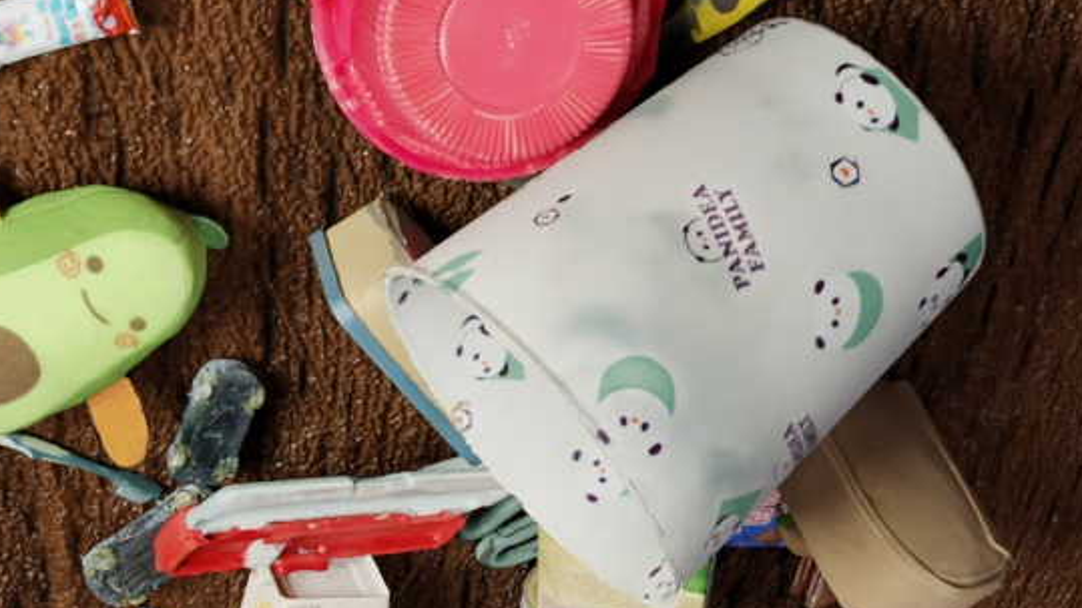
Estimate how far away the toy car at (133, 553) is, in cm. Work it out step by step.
Edge pixels: (85, 584), (208, 493)
Physical size ~ 9.9 cm
Apparent size = sqrt((208 - 85)**2 + (584 - 493)**2) = 153 px
Focal length ~ 1840 px
Depth = focal length * physical size / apparent size = 1840 * 9.9 / 153 = 119.1 cm
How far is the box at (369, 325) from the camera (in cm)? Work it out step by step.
Edge pixels: (383, 197), (466, 459)
Physical size ~ 16.4 cm
Apparent size = sqrt((466 - 383)**2 + (459 - 197)**2) = 275 px
Depth = focal length * physical size / apparent size = 1840 * 16.4 / 275 = 109.7 cm
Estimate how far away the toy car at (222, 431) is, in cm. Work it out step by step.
Edge pixels: (240, 360), (195, 485)
Physical size ~ 8.2 cm
Apparent size = sqrt((240 - 195)**2 + (485 - 360)**2) = 133 px
Depth = focal length * physical size / apparent size = 1840 * 8.2 / 133 = 113.4 cm
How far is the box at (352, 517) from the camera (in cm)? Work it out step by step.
Edge pixels: (154, 539), (507, 496)
Physical size ~ 22.1 cm
Apparent size = sqrt((507 - 154)**2 + (539 - 496)**2) = 356 px
Depth = focal length * physical size / apparent size = 1840 * 22.1 / 356 = 114.2 cm
